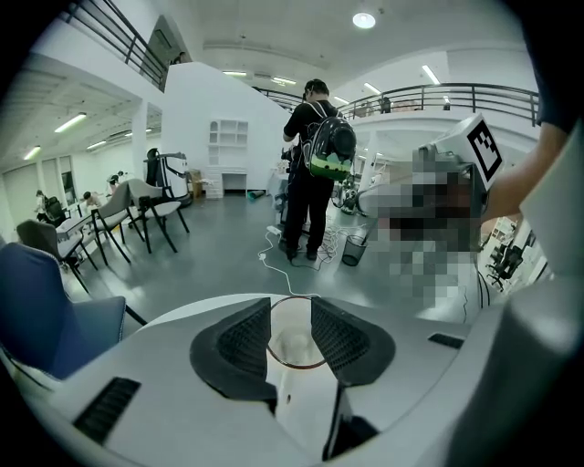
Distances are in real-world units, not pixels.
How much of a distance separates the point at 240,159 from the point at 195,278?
3948mm

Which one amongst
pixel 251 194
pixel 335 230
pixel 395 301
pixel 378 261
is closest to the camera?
pixel 395 301

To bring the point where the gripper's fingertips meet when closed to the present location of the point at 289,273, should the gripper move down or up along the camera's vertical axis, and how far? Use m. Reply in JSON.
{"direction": "down", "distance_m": 0.441}

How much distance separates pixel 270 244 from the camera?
203.3cm

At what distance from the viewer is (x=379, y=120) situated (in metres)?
3.731

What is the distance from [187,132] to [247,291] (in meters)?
4.833

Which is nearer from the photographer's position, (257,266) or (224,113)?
(257,266)

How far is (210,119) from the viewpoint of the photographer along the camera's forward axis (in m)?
3.112

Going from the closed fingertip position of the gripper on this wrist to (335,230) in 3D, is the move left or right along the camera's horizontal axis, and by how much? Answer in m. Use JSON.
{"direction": "right", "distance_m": 0.868}

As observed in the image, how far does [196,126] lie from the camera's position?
306.0cm

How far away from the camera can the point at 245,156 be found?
3.992 meters

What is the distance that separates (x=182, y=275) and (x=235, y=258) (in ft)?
2.118

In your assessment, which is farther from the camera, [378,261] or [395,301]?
[378,261]

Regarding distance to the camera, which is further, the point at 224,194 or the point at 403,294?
the point at 224,194

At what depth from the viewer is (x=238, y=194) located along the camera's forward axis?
442.1 centimetres

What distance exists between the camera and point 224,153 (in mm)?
3718

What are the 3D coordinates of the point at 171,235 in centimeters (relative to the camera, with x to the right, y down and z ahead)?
(-196.7, 8.8, 180.7)

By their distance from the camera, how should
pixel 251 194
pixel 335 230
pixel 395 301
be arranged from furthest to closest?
pixel 251 194, pixel 335 230, pixel 395 301

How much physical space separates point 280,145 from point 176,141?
3.370 m

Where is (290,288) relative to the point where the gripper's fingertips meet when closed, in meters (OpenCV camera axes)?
(-0.036, 0.544, 1.243)

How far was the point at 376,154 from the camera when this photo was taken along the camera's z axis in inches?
168.54

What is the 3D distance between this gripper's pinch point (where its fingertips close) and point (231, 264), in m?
1.641

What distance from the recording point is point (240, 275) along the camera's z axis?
140.4cm

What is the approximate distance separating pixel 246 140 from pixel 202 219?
9.675 feet

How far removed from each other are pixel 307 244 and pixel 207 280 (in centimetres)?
130.2

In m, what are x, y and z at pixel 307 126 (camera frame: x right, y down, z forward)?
(0.133, -0.952, 1.089)

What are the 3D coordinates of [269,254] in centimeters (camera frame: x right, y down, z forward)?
(-31.6, 32.7, 181.0)
